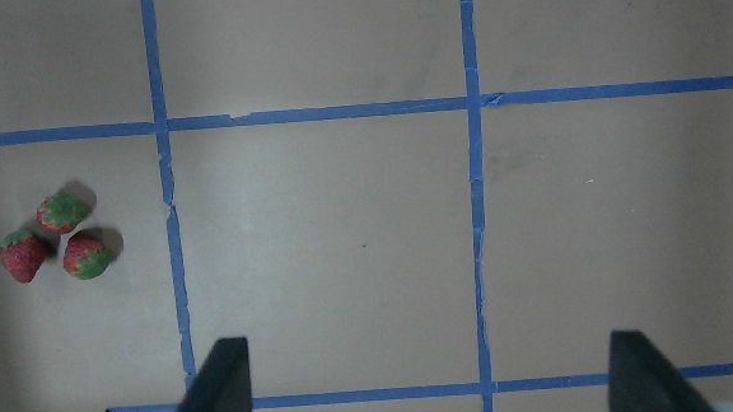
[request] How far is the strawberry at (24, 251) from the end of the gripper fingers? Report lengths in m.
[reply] 0.405 m
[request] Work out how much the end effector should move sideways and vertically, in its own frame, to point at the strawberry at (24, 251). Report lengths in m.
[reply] left 0.286 m, then down 0.060 m
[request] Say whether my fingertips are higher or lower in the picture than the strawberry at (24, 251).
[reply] lower
